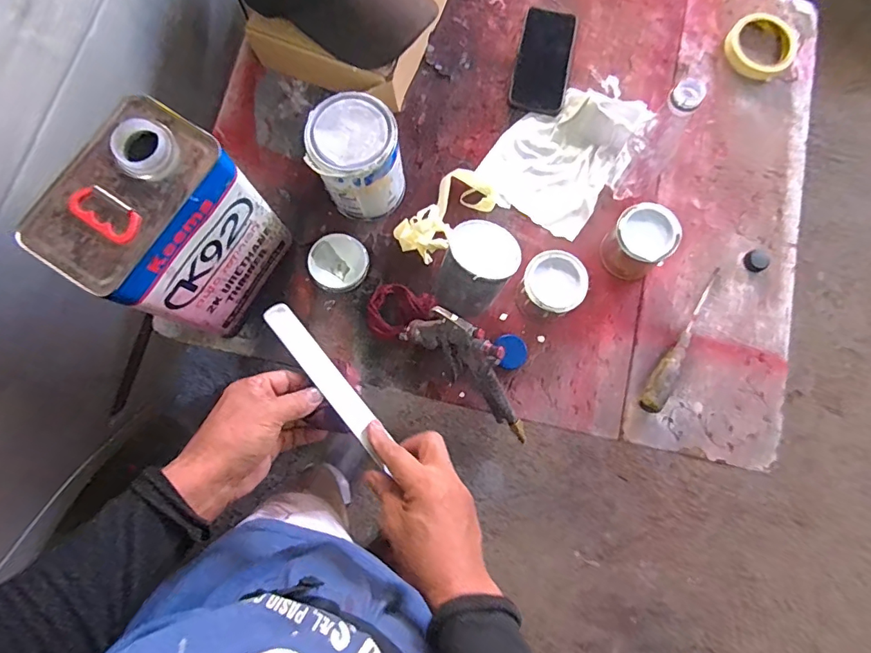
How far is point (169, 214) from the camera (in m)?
0.47
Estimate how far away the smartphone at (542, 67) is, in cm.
68.9
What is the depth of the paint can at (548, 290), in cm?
60.5
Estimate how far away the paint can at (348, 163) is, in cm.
60.2
